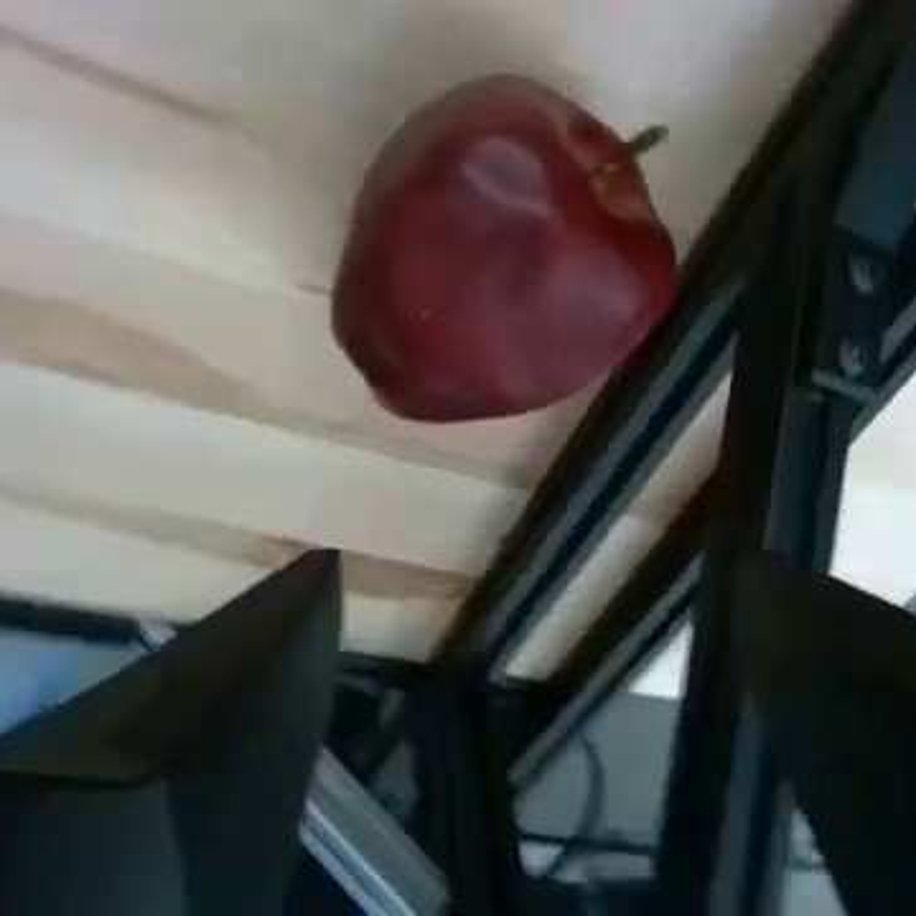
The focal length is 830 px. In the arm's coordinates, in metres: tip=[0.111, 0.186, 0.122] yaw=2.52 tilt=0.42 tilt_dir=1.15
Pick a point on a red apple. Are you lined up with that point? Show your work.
Red apple: at (502, 250)
Where the gripper would land: (506, 292)
Offset right in the image ≈ -0.001 m
Offset up in the image ≈ 0.008 m
Image right, in the arm's axes = (cos(yaw), sin(yaw)) = (cos(2.52), sin(2.52)) = (-0.813, 0.582)
Image up, in the arm's axes = (-sin(yaw), cos(yaw)) = (-0.582, -0.813)
Move = offset right × image right + offset up × image up = -0.001 × (-0.813, 0.582) + 0.008 × (-0.582, -0.813) = (-0.004, -0.007) m
Target = tip + move = (0.111, 0.186) + (-0.004, -0.007) = (0.107, 0.179) m
Length of the move = √((-0.004)² + (-0.007)²) = 0.008 m
Lined up (within 0.02 m)? 0.008 < 0.02, so yes
